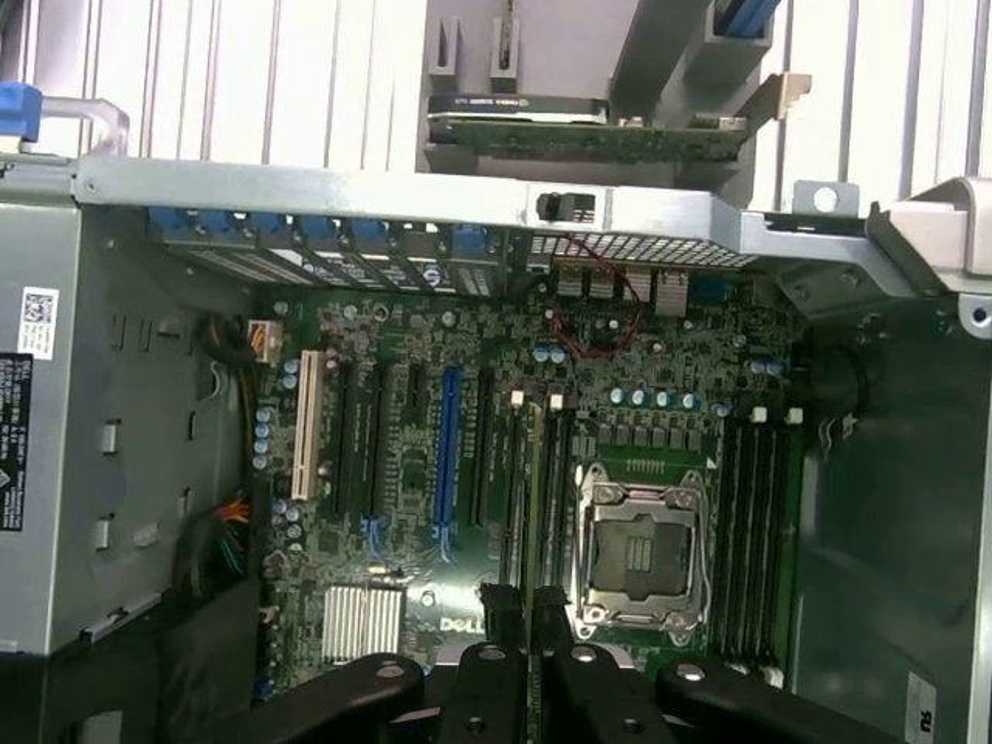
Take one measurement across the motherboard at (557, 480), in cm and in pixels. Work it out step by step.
True size ≈ 31.4 cm
Edge pixels: (261, 490), (797, 472)
Size in pixels = √((797 − 261)² + (490 − 472)²) = 536 px
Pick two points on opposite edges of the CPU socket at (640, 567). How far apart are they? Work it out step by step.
True size ≈ 8.2 cm
Edge pixels: (638, 626), (645, 485)
Size in pixels = √((645 − 638)² + (626 − 485)²) = 141 px
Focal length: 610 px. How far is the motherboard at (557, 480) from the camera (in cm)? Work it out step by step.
Distance from the camera = focal length × true size / size in pixels = 610 × 31.4 / 536 = 35.7 cm
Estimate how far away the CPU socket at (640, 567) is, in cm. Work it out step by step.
Distance from the camera = focal length × true size / size in pixels = 610 × 8.2 / 141 = 35.5 cm
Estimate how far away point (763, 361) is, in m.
0.351
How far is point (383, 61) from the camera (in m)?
0.382
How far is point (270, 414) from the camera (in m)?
0.356
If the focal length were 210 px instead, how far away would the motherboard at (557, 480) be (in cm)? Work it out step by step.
Distance from the camera = focal length × true size / size in pixels = 210 × 31.4 / 536 = 12.3 cm
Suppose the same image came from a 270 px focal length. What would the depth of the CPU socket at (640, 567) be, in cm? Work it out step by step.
Distance from the camera = focal length × true size / size in pixels = 270 × 8.2 / 141 = 15.7 cm
